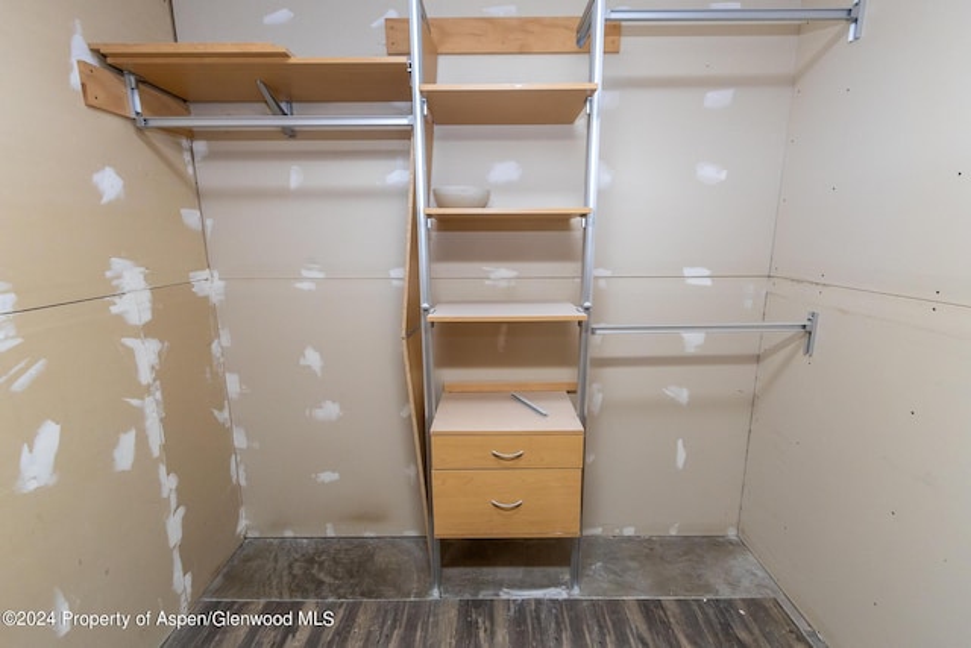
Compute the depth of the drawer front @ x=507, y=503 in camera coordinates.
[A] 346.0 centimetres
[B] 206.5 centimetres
B
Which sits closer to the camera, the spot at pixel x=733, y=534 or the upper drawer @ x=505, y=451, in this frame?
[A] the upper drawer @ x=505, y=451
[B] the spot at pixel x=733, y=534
A
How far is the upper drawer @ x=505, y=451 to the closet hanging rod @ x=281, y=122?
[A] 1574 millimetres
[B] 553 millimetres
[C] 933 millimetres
A
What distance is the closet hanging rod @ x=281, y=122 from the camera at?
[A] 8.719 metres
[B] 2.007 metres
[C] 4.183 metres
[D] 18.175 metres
B
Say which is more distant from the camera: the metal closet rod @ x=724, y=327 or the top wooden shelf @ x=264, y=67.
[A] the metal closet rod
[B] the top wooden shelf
A
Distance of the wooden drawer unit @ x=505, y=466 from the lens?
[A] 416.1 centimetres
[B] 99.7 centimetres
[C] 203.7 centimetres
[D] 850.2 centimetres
C
